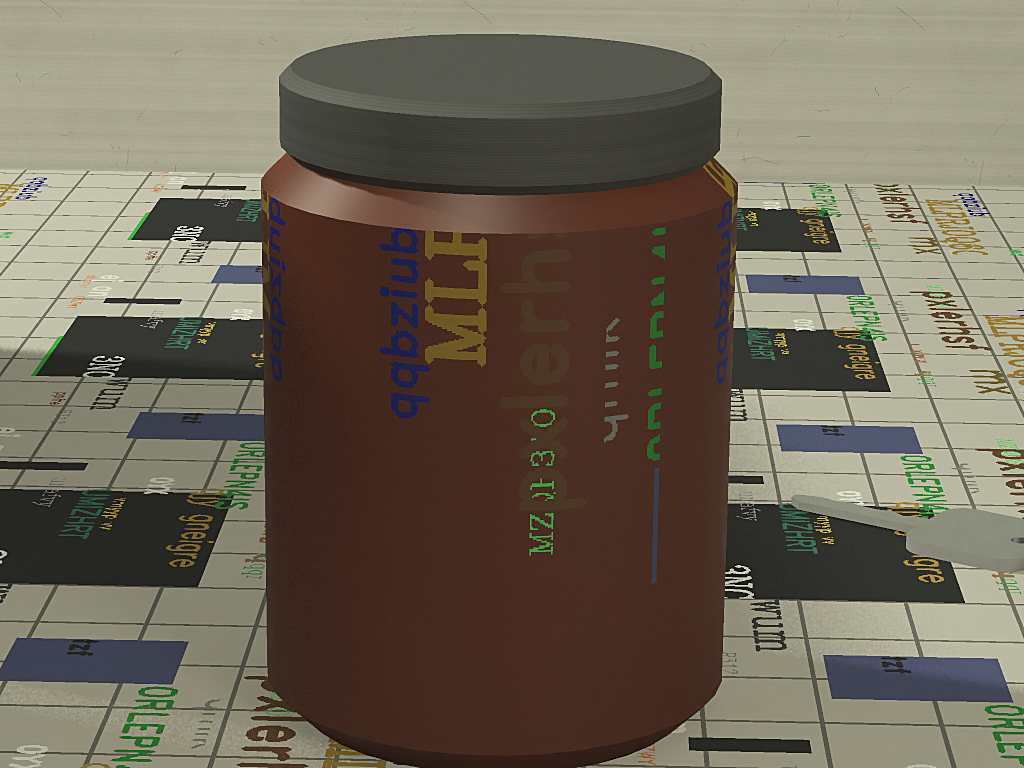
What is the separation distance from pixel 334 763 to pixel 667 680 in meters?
0.06

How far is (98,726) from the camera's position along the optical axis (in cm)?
51.2

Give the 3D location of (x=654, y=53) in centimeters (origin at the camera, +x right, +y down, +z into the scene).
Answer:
(2.5, -5.8, 51.1)

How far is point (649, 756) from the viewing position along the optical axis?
0.50 m

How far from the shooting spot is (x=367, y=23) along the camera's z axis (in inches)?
37.89

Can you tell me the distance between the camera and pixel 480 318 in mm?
465

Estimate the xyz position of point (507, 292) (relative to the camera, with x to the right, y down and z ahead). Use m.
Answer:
(-0.001, -0.015, 0.464)

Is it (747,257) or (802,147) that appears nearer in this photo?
(747,257)

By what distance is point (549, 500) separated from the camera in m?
0.47

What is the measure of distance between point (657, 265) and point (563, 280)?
1.7cm

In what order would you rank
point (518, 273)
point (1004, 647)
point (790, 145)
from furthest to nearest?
point (790, 145), point (1004, 647), point (518, 273)

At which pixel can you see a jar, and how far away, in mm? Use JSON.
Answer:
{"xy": [497, 396], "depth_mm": 469}

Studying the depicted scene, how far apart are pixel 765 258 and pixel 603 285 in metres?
0.40

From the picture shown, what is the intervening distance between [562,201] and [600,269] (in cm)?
1.3

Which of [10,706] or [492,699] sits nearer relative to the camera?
[492,699]

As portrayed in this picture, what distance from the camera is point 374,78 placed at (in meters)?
0.48

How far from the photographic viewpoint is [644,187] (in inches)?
18.64

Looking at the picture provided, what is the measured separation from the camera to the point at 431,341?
468 mm
